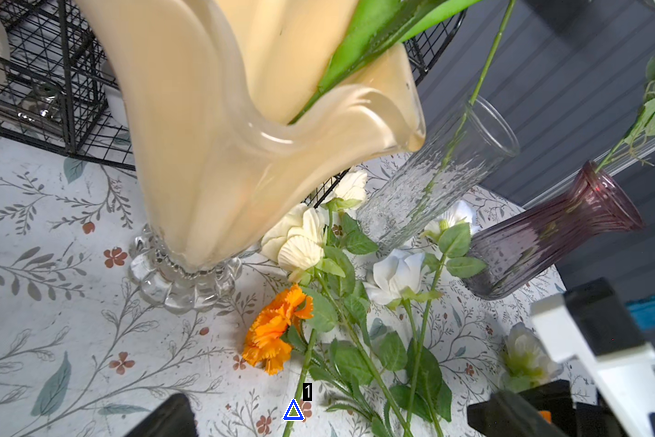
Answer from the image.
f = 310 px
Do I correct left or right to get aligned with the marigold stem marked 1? left
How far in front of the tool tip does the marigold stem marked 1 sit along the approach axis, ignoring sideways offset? 9.2 centimeters
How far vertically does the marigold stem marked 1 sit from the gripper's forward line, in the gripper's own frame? down by 13.4 centimeters
